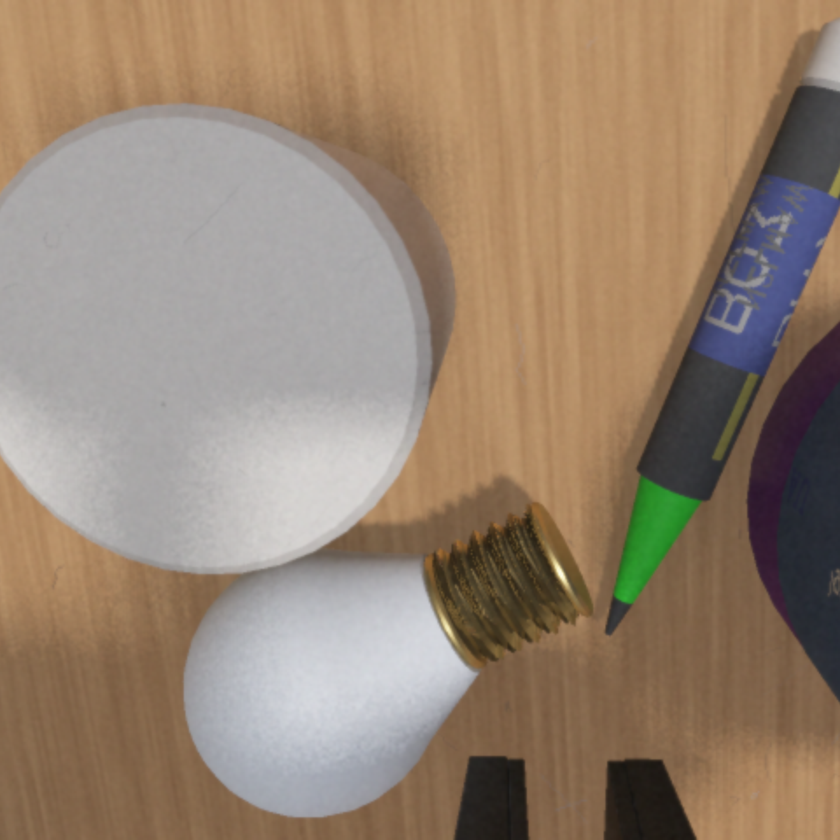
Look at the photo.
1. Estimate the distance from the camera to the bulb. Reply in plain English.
Around 10.8 cm.
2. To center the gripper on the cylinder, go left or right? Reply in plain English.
From what I can see, left.
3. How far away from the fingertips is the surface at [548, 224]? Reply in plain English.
Close to 7.7 cm.
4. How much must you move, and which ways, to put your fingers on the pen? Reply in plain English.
Estimate: 2.5 cm right, 6.1 cm up and 2.3 cm forward.
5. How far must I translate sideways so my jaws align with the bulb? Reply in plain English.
Should be 2.4 cm left.
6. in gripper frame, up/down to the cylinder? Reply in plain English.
Looks like 6.0 cm up.
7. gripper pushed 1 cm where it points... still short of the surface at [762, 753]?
Yes.
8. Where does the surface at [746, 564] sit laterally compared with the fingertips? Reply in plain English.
Best guess: 2.9 cm right.
